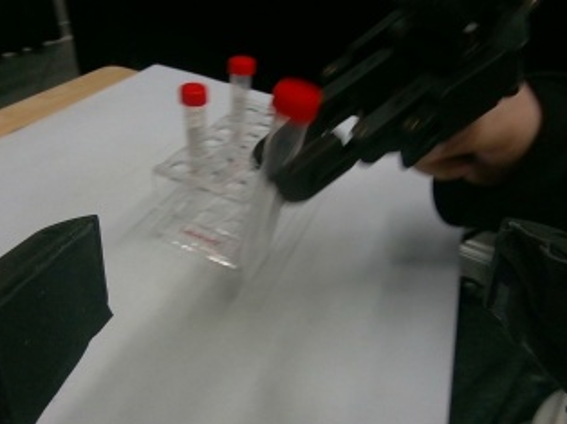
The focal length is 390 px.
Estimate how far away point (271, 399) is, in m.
0.243
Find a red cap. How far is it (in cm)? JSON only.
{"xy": [297, 94], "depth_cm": 16.9}
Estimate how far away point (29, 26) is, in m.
2.178
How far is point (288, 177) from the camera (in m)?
0.186
